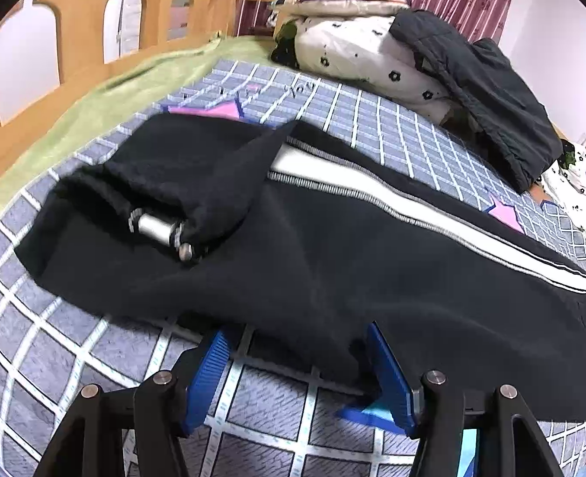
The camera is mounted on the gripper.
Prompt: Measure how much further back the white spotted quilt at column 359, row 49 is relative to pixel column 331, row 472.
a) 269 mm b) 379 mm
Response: b)

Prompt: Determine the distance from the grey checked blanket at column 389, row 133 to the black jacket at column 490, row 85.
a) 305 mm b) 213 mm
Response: a)

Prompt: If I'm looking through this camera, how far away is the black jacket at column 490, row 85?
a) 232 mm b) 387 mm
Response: b)

